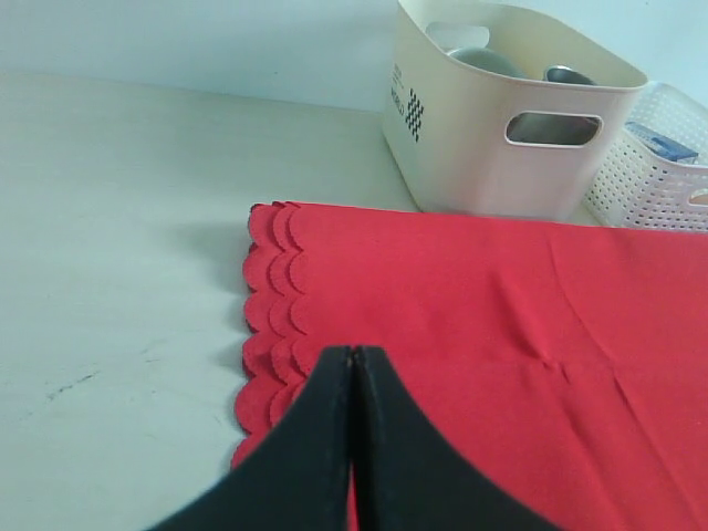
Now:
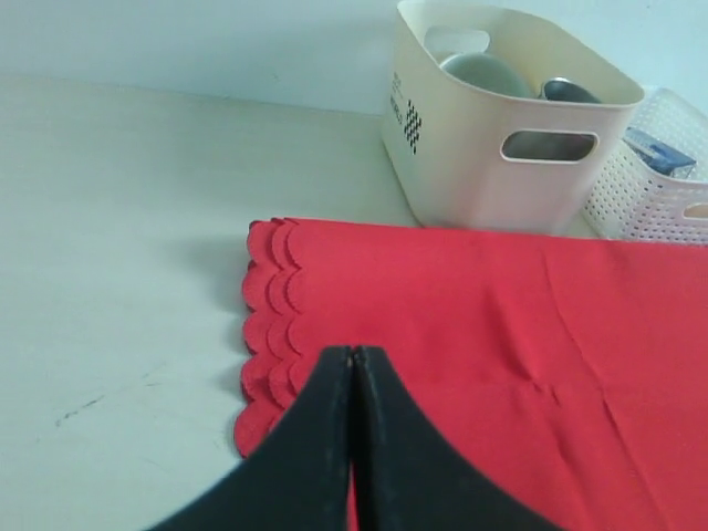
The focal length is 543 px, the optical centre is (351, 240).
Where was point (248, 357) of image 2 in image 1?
[249, 335]
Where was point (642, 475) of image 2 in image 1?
[657, 452]
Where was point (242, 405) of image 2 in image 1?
[243, 381]
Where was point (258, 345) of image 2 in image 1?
[259, 324]
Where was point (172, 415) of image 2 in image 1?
[170, 390]
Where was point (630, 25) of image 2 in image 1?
[628, 22]
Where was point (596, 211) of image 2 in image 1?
[600, 201]
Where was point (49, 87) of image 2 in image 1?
[49, 83]
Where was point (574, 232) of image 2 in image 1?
[578, 222]
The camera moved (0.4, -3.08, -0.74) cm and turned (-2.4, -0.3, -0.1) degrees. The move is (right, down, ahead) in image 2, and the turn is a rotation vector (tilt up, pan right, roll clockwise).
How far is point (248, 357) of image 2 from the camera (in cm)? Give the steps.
In image 1: (249, 335)
Lens distortion: small
With the camera's turn undone = (249, 335) rotated by (2.4, 0.3, 0.1) degrees = (252, 311)
Disparity in y = 311 - 357 = -46 px
Pixels from centre = 311 - 240 = 71 px
Depth = (focal length × move down - pixels from centre × move ahead) / disparity = (543 × (-3.08) - 71 × (-0.74)) / (-46) = (-1672.44 - (-52.54)) / (-46) = -1619.9 / (-46) = 35.2 cm
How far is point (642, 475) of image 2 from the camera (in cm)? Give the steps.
In image 1: (657, 452)
Lens distortion: small
With the camera's turn undone = (657, 452) rotated by (2.4, 0.3, 0.1) degrees = (656, 427)
Disparity in y = 427 - 475 = -48 px
Pixels from centre = 427 - 240 = 187 px
Depth = (focal length × move down - pixels from centre × move ahead) / disparity = (543 × (-3.08) - 187 × (-0.74)) / (-48) = (-1672.44 - (-138.38)) / (-48) = -1534.06 / (-48) = 32.0 cm
